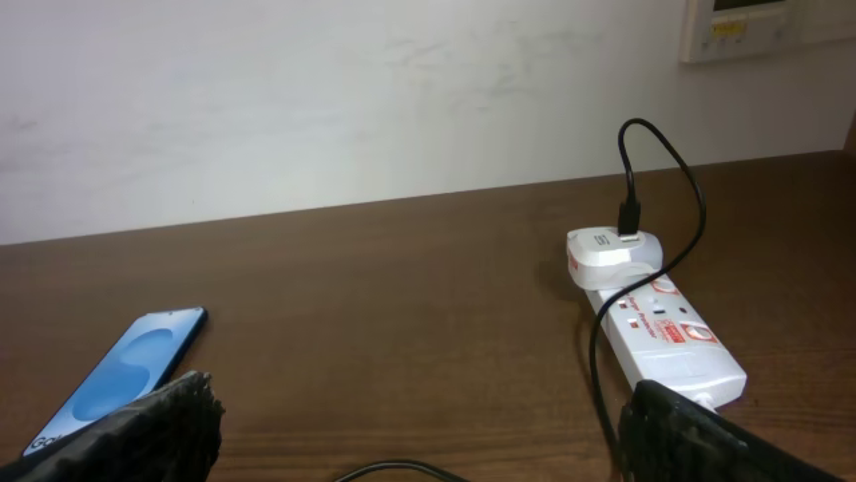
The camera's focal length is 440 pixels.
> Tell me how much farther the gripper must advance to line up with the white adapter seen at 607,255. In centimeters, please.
Something like 23.0 centimetres.
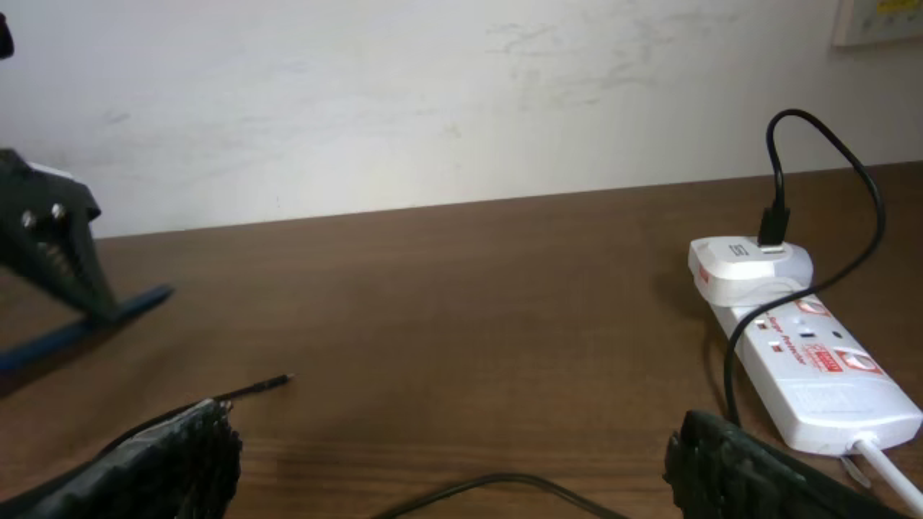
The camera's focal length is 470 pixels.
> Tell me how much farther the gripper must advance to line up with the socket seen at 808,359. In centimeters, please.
Something like 15.9 centimetres.
